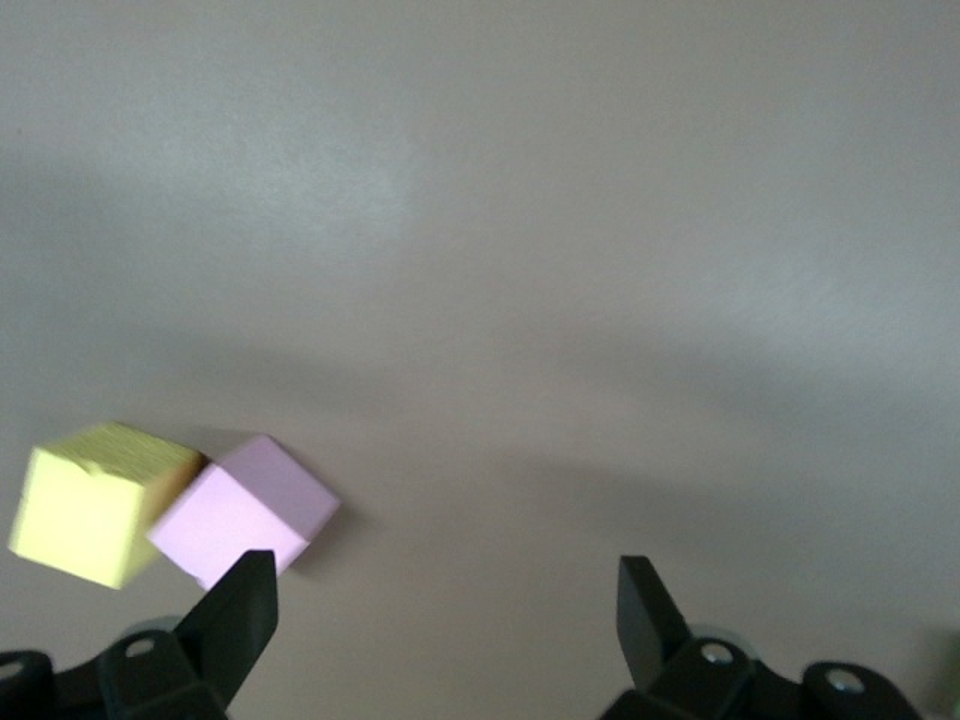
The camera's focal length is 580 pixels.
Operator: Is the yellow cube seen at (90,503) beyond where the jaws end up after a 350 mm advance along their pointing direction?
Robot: No
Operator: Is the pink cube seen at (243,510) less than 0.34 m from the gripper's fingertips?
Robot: Yes
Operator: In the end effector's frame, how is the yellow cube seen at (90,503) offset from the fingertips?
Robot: 20 cm left, 2 cm down and 14 cm forward
